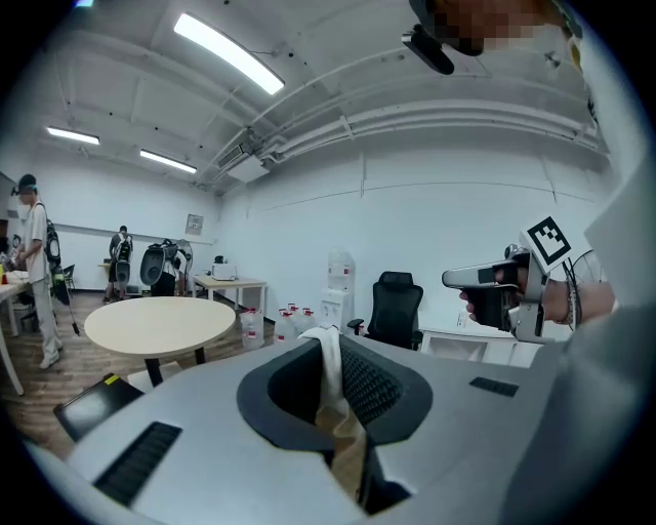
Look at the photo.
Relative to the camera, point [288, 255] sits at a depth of 2.745 m.
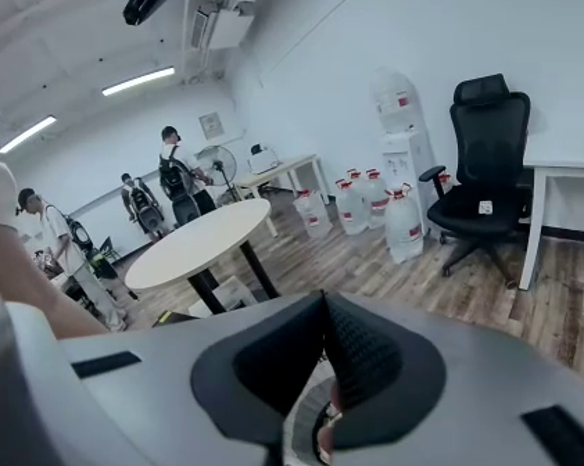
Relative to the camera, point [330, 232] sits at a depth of 2.463 m.
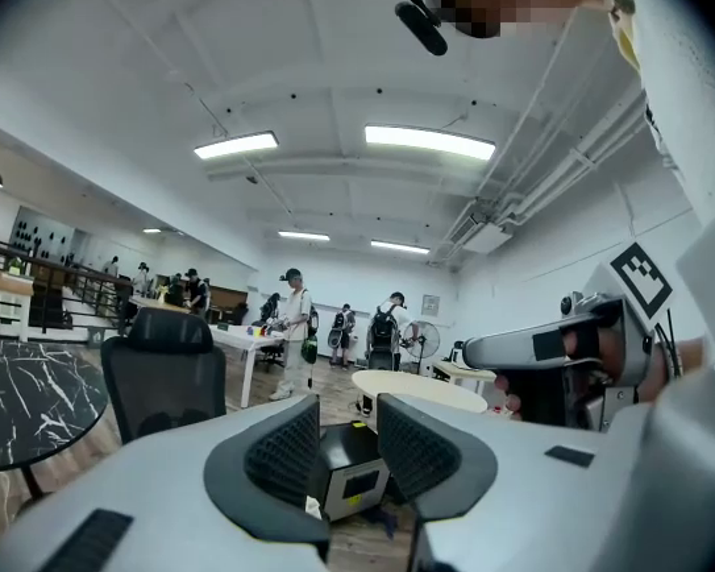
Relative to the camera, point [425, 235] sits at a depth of 5.093 m.
